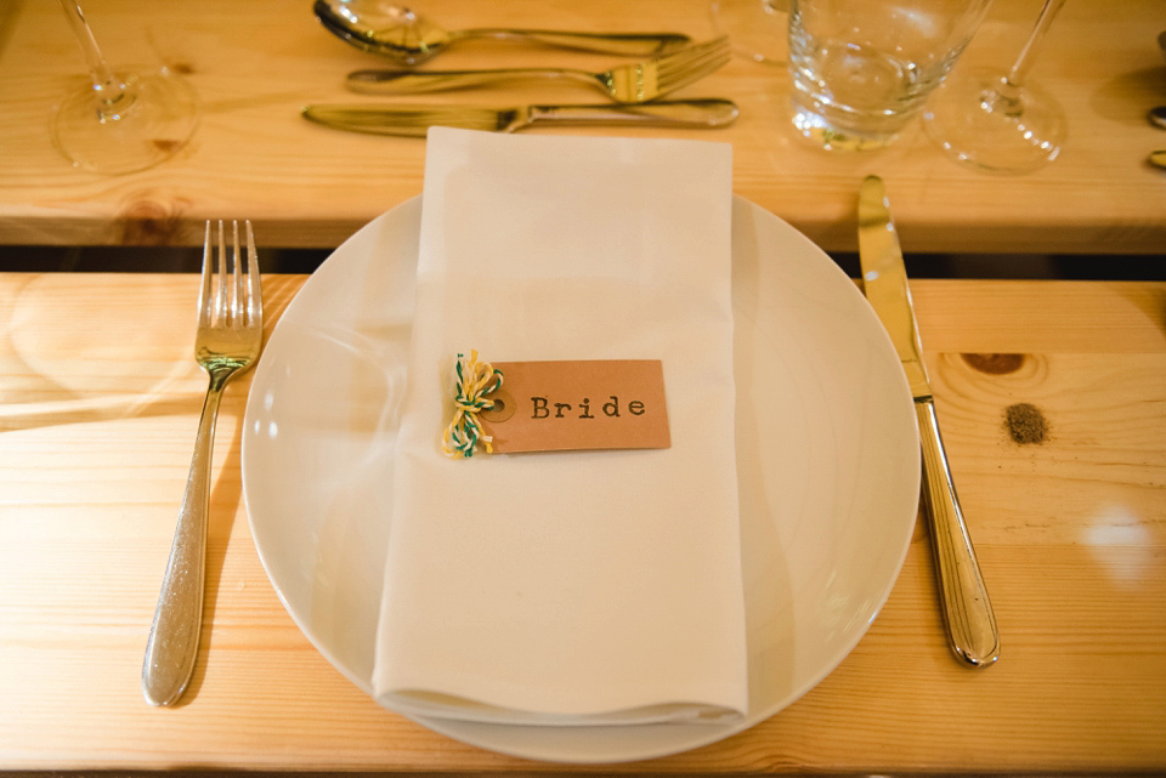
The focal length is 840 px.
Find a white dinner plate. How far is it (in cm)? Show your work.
Position in the image: (782, 465)
Edge pixels: (243, 450), (918, 484)
Size in pixels = sqrt((918 - 243)^2 + (484 - 450)^2) = 676 px
True size ≈ 26.3 cm
Distance = focal length * true size / size in pixels = 840 * 26.3 / 676 = 32.7 cm
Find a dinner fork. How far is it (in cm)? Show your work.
Position in the image: (190, 538)
Edge pixels: (164, 702), (248, 221)
Size in pixels = sqrt((248 - 164)^2 + (702 - 221)^2) = 488 px
True size ≈ 19.5 cm
Distance = focal length * true size / size in pixels = 840 * 19.5 / 488 = 33.6 cm
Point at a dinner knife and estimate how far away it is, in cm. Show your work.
Position in the image: (935, 471)
Edge pixels: (866, 180), (983, 664)
Size in pixels = sqrt((983 - 866)^2 + (664 - 180)^2) = 498 px
True size ≈ 20.3 cm
Distance = focal length * true size / size in pixels = 840 * 20.3 / 498 = 34.2 cm
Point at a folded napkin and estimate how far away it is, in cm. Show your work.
Position in the image: (567, 522)
Edge pixels: (558, 721), (582, 138)
Size in pixels = sqrt((582 - 558)^2 + (721 - 138)^2) = 583 px
True size ≈ 21.5 cm
Distance = focal length * true size / size in pixels = 840 * 21.5 / 583 = 31.0 cm
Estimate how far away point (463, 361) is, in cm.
32.8
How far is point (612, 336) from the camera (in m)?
0.340
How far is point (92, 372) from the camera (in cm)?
37.9
